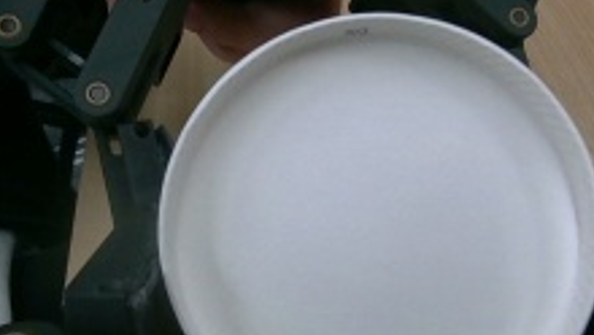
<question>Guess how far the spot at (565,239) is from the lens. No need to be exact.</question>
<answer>7 cm</answer>
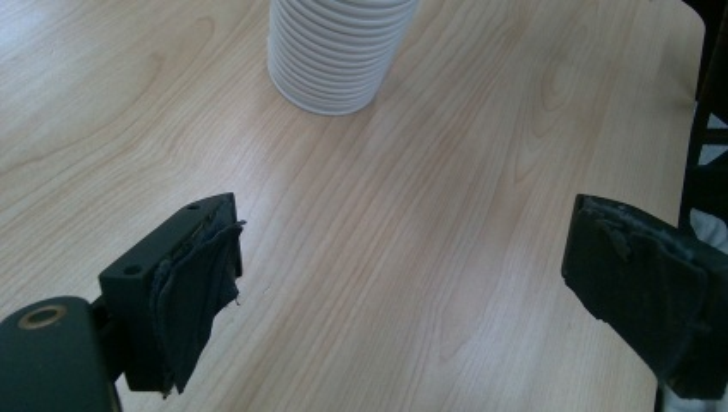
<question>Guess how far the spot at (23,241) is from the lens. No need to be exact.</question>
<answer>16 cm</answer>
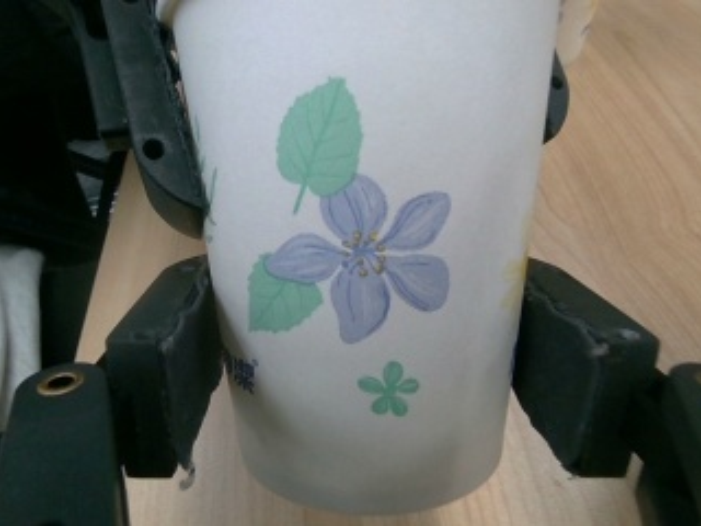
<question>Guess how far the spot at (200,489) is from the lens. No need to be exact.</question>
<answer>19 cm</answer>
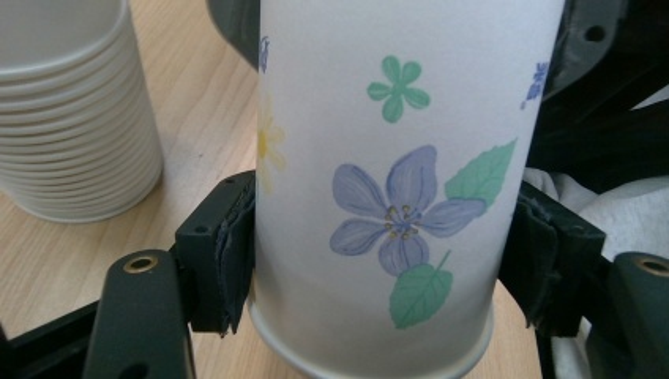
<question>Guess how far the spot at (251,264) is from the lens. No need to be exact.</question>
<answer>9 cm</answer>
